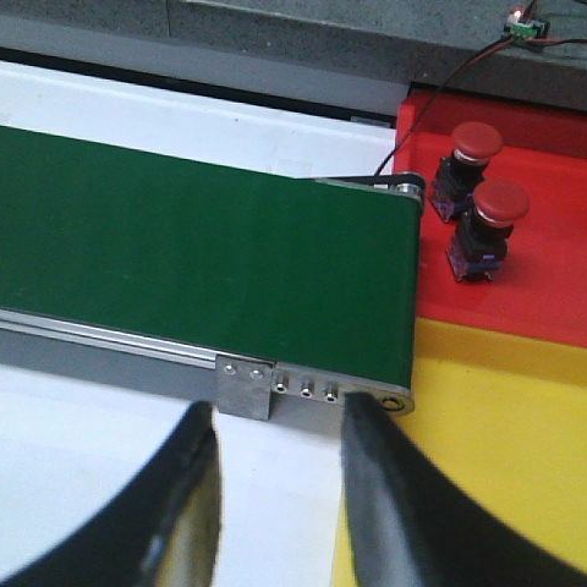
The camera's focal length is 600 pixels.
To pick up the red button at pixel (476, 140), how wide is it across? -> ~3.5 centimeters.
